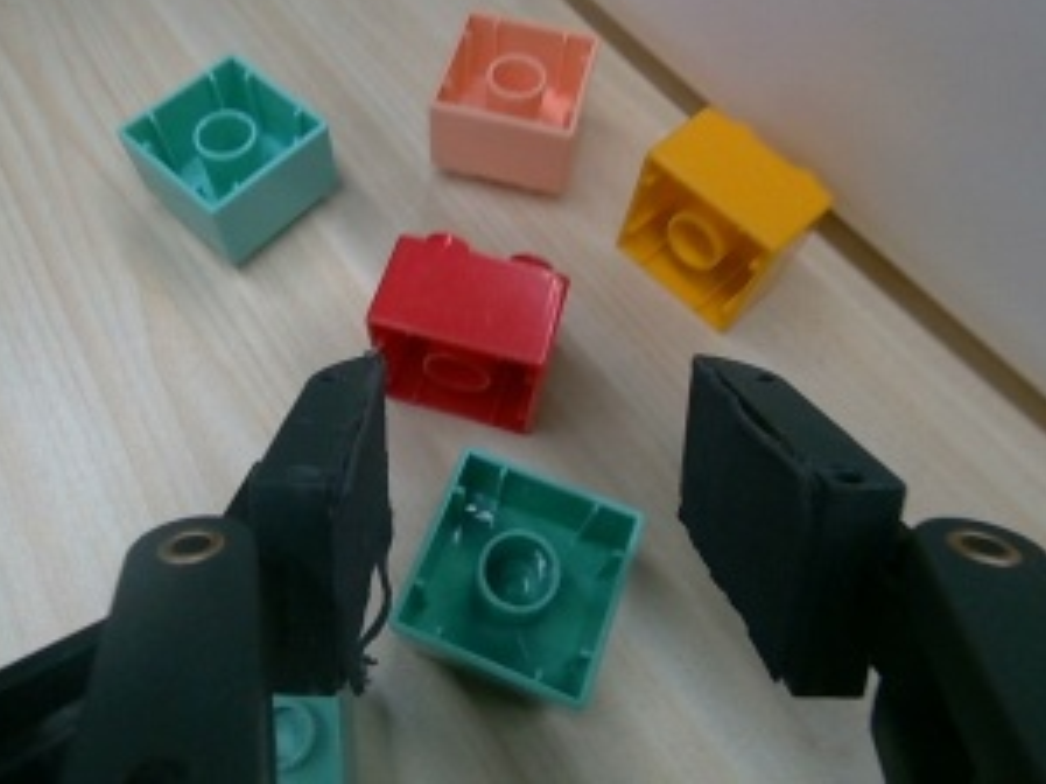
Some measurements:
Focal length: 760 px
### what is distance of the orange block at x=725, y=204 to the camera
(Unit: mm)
141 mm.

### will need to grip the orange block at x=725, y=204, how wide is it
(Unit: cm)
3.2 cm.

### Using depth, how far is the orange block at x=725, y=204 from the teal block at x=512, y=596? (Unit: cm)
8.0 cm.

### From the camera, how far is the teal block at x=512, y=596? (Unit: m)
0.125 m.

